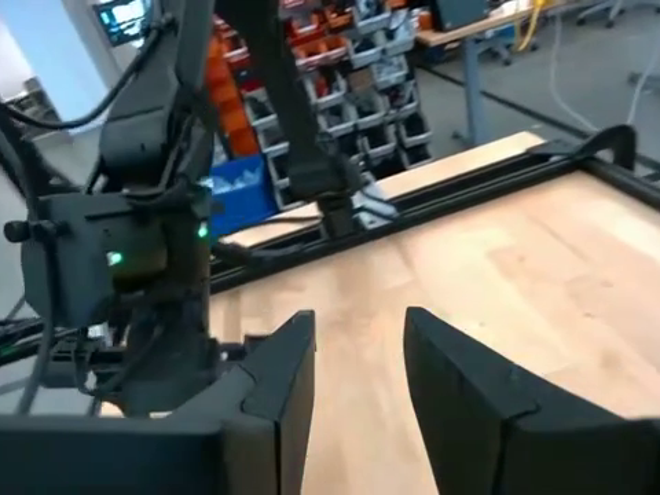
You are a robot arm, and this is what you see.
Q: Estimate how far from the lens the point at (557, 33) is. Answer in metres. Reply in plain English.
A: The point at (557, 33) is at a depth of 4.212 metres.
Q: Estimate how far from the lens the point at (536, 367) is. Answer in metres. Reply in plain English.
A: The point at (536, 367) is at a depth of 0.419 metres.
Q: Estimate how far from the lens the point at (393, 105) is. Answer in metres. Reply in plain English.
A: The point at (393, 105) is at a depth of 2.212 metres.
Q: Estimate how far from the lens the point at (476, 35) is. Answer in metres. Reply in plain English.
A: The point at (476, 35) is at a depth of 2.090 metres.
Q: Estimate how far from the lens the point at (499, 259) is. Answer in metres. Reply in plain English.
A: The point at (499, 259) is at a depth of 0.558 metres.
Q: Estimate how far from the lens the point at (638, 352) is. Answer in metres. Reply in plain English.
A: The point at (638, 352) is at a depth of 0.404 metres.
